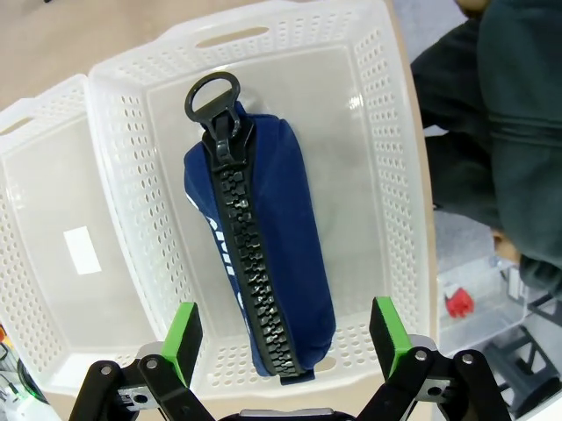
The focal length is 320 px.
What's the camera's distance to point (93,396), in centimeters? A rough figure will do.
Around 7 centimeters.
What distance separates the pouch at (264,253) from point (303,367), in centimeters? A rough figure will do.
Around 10 centimeters.
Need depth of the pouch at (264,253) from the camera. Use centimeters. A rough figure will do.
Around 20 centimeters.
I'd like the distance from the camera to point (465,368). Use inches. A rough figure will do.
Around 3 inches.
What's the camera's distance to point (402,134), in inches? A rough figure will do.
Around 8 inches.
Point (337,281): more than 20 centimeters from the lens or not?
Yep.
